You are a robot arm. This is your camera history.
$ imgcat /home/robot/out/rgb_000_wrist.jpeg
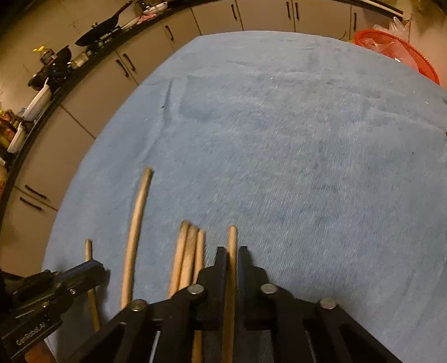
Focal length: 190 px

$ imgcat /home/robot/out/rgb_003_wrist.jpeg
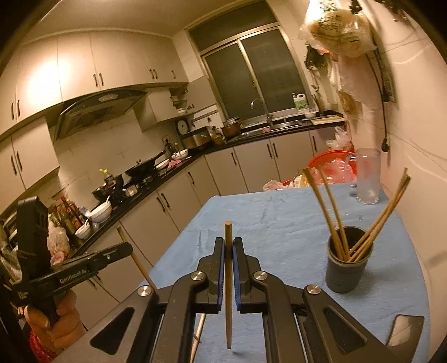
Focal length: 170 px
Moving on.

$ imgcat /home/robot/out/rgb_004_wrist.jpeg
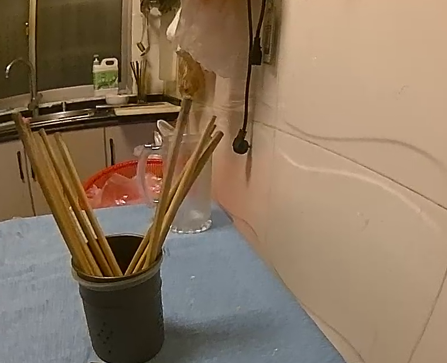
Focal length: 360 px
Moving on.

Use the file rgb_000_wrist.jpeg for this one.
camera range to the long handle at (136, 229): 145 millimetres
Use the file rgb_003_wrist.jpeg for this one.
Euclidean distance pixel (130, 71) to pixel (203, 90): 1005 millimetres
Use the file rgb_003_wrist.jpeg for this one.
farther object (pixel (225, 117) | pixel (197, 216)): pixel (225, 117)
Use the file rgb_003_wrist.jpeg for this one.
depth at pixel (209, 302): 66 millimetres
